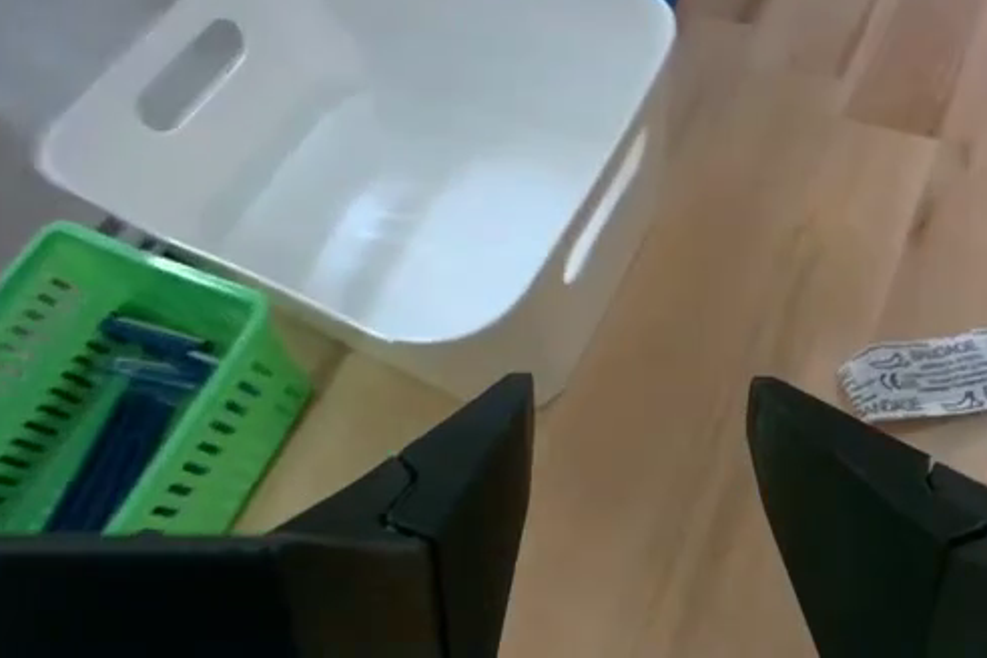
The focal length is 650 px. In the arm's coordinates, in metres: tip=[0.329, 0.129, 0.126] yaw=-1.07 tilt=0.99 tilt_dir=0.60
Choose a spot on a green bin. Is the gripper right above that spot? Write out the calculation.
Green bin: pixel (59, 317)
Where the gripper would land: (673, 577)
Offset right in the image ≈ -0.221 m
Offset up in the image ≈ 0.089 m
Image right, in the arm's axes = (cos(yaw), sin(yaw)) = (cos(-1.07), sin(-1.07)) = (0.480, -0.877)
Image up, in the arm's axes = (-sin(yaw), cos(yaw)) = (0.877, 0.480)
Move = offset right × image right + offset up × image up = -0.221 × (0.480, -0.877) + 0.089 × (0.877, 0.480) = (-0.028, 0.237) m
New position = tip + move = (0.329, 0.129) + (-0.028, 0.237) = (0.301, 0.366) m
Length of the move = √((-0.028)² + 0.237²) = 0.239 m
Lined up (within 0.02 m)? 0.239 ≥ 0.02, so no
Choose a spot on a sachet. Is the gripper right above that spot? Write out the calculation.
Sachet: pixel (983, 362)
Where the gripper would land: (673, 577)
Offset right in the image ≈ 0.107 m
Offset up in the image ≈ 0.061 m
Image right, in the arm's axes = (cos(yaw), sin(yaw)) = (cos(-1.07), sin(-1.07)) = (0.480, -0.877)
Image up, in the arm's axes = (-sin(yaw), cos(yaw)) = (0.877, 0.480)
Move = offset right × image right + offset up × image up = 0.107 × (0.480, -0.877) + 0.061 × (0.877, 0.480) = (0.105, -0.065) m
New position = tip + move = (0.329, 0.129) + (0.105, -0.065) = (0.434, 0.064) m
Length of the move = √(0.105² + (-0.065)²) = 0.123 m
Lined up (within 0.02 m)? 0.123 ≥ 0.02, so no
